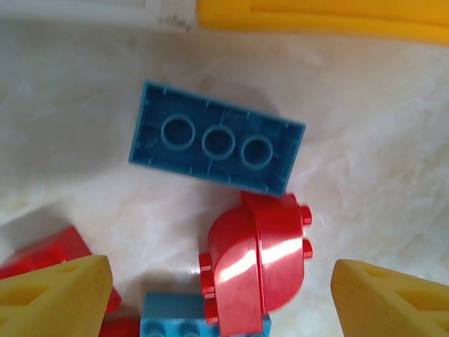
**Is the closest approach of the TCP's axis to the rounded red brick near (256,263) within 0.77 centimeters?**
No

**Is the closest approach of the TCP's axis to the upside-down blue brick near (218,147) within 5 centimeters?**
Yes

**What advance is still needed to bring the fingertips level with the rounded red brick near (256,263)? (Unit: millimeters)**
15 millimeters from the fingertips.

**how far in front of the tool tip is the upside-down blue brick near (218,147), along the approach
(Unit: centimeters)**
Around 3.5 centimeters to go.

